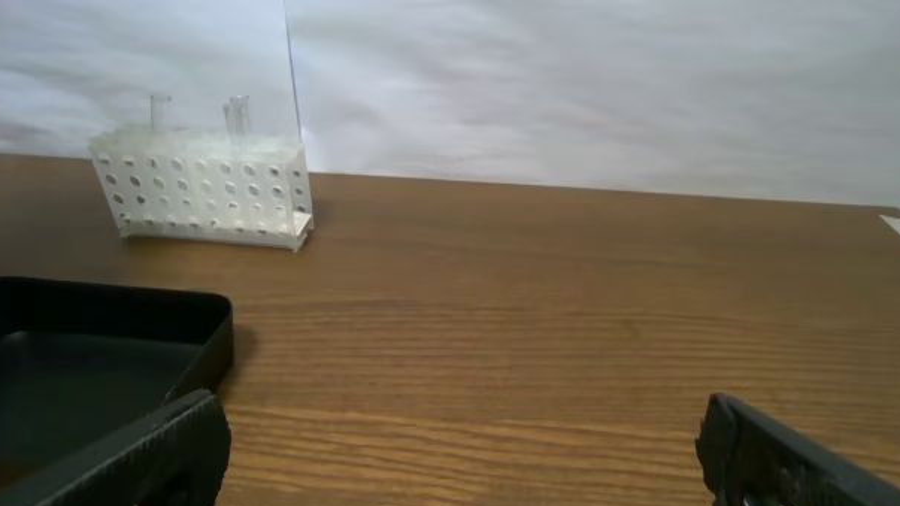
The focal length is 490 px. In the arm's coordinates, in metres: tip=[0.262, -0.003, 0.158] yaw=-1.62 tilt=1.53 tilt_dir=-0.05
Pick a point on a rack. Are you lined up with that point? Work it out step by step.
Rack: at (205, 190)
Going straight down, the gripper lands: below the image
Offset right in the image: about -0.236 m
Offset up in the image: about 0.342 m
Image right, in the arm's axes = (cos(yaw), sin(yaw)) = (cos(-1.62), sin(-1.62)) = (-0.049, -0.999)
Image up, in the arm's axes = (-sin(yaw), cos(yaw)) = (0.999, -0.049)
Move = offset right * image right + offset up * image up = -0.236 * (-0.049, -0.999) + 0.342 * (0.999, -0.049) = (0.353, 0.219) m
Goal = tip + move = (0.262, -0.003) + (0.353, 0.219) = (0.615, 0.216) m
Length of the move = sqrt(0.353^2 + 0.219^2) = 0.415 m
Lined up (within 0.02 m)? 0.415 >= 0.02, so no
